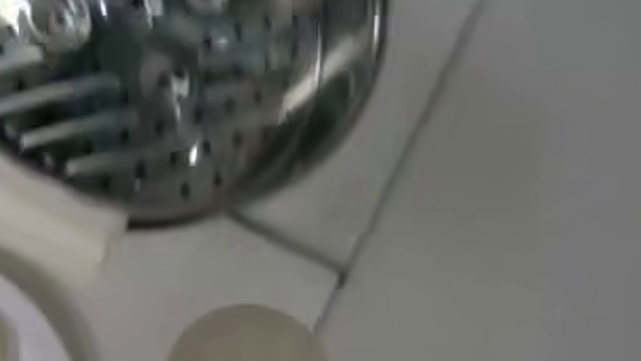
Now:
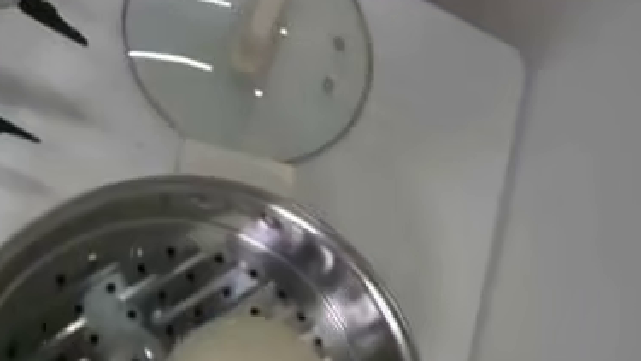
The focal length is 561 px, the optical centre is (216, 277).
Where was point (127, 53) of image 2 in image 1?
out of view
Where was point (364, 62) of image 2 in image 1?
out of view
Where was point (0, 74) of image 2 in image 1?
out of view
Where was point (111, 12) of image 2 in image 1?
out of view
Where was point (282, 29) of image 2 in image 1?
out of view
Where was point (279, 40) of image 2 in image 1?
out of view
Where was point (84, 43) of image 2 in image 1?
out of view
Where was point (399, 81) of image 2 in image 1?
out of view
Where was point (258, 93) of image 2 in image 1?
out of view
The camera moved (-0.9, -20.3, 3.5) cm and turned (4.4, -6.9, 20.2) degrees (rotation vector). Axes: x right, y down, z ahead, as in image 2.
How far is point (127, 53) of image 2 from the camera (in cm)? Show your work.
Match in image 1: out of view, so can't triangulate
Estimated depth: about 56.5 cm
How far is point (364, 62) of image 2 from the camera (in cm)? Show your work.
Match in image 1: out of view, so can't triangulate
Estimated depth: about 62.8 cm
